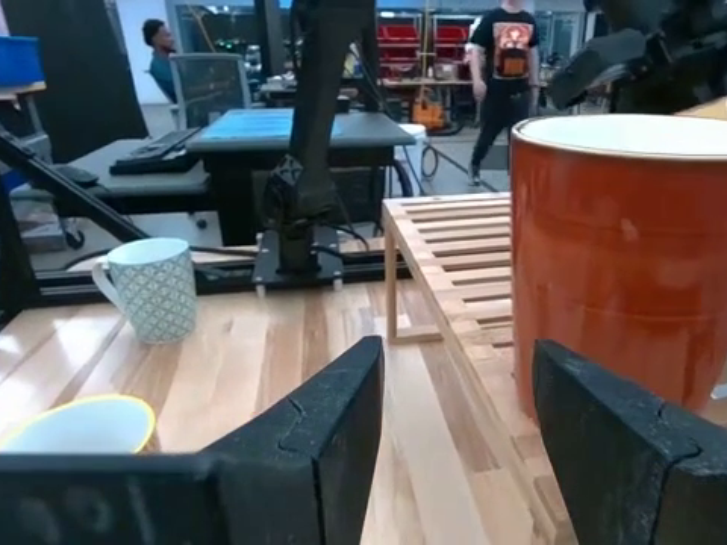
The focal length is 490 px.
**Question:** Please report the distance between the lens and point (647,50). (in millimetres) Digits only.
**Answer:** 296

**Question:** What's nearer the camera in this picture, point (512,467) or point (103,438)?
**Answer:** point (512,467)

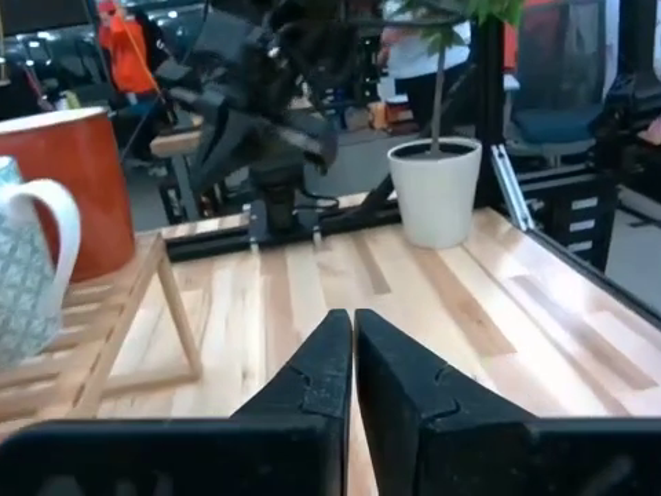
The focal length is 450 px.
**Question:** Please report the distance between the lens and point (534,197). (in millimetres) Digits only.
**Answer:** 894

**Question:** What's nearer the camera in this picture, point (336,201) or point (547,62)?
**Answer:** point (336,201)

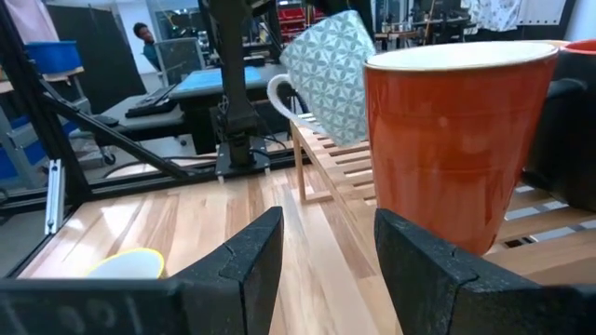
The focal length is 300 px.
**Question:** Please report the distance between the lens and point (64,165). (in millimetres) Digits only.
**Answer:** 649

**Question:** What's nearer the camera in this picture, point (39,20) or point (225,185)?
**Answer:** point (225,185)

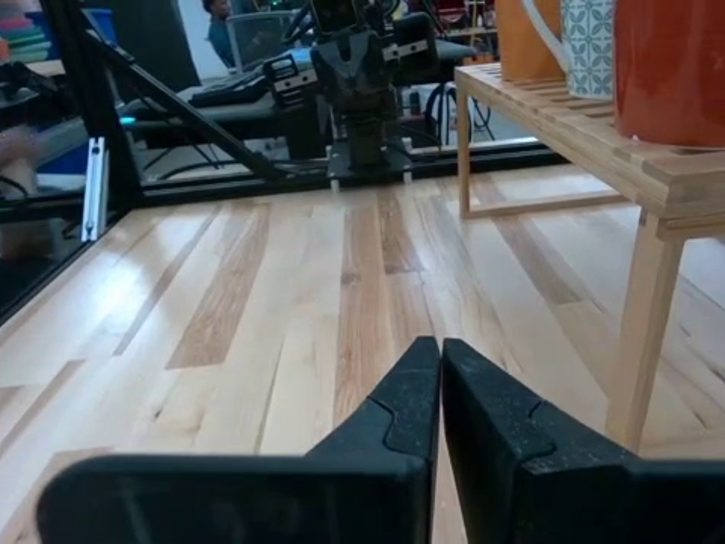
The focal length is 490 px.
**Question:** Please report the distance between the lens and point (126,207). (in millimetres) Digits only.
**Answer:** 778

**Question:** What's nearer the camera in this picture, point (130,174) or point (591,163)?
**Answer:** point (591,163)

